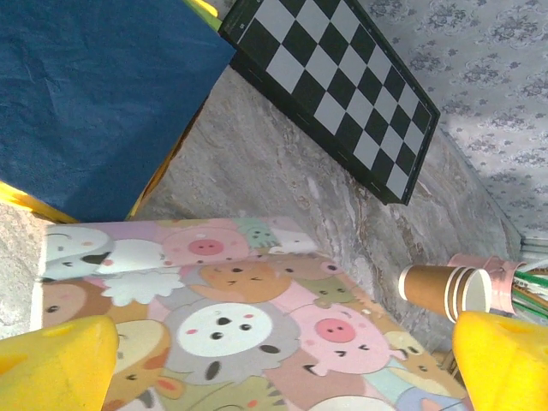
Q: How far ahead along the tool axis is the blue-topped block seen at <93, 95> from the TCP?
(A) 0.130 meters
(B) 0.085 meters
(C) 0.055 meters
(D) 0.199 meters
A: D
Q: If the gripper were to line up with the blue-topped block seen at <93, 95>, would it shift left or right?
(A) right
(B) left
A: B
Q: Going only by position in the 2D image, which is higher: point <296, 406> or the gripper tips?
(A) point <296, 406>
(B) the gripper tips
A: B
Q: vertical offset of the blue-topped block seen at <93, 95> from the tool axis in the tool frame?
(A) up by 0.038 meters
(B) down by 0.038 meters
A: A
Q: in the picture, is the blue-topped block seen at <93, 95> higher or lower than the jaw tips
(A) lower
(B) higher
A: B
